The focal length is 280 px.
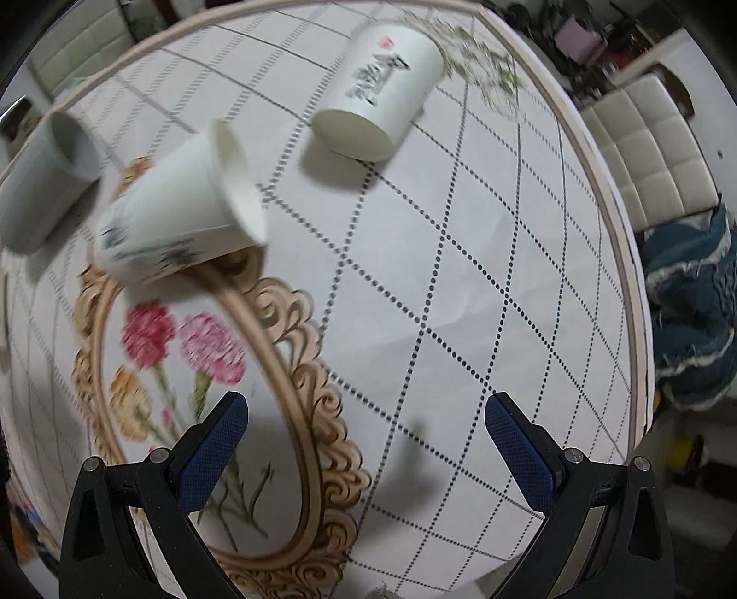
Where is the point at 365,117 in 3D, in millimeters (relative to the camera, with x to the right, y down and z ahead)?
(-1, -95, 114)

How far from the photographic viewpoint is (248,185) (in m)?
0.141

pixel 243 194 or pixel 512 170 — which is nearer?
pixel 243 194

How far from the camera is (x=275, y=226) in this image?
0.478ft

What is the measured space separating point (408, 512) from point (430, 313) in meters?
0.131

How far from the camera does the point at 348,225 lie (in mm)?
152

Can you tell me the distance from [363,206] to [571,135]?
25.1 centimetres

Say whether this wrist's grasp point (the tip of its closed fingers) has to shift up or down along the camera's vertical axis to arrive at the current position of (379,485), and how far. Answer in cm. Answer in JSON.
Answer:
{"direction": "down", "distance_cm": 6.8}

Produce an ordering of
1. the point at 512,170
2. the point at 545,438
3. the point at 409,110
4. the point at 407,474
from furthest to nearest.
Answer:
1. the point at 512,170
2. the point at 407,474
3. the point at 409,110
4. the point at 545,438

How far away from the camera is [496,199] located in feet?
0.557

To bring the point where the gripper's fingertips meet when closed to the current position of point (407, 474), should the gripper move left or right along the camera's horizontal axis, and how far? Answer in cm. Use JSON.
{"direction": "right", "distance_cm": 2.4}

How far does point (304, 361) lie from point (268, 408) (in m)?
0.033

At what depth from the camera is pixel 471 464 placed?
0.521ft

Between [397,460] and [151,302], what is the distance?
173mm

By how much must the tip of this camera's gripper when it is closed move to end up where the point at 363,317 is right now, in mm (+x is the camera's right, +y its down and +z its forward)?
(-3, -34, 22)

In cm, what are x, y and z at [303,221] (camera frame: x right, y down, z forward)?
(-3.5, -5.0, 14.8)

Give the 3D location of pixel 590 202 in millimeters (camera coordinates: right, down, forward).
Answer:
(209, -103, 190)

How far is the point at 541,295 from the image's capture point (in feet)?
0.565

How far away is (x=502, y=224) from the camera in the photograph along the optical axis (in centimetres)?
16.9

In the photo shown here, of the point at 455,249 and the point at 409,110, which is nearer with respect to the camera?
the point at 409,110

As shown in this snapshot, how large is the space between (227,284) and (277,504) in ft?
0.439

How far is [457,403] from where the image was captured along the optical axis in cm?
15.8

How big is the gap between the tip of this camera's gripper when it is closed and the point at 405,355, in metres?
0.034

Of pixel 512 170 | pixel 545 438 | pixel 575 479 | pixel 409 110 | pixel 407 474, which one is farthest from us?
pixel 512 170

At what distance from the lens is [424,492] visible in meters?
0.153

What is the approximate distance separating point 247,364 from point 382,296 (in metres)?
0.082
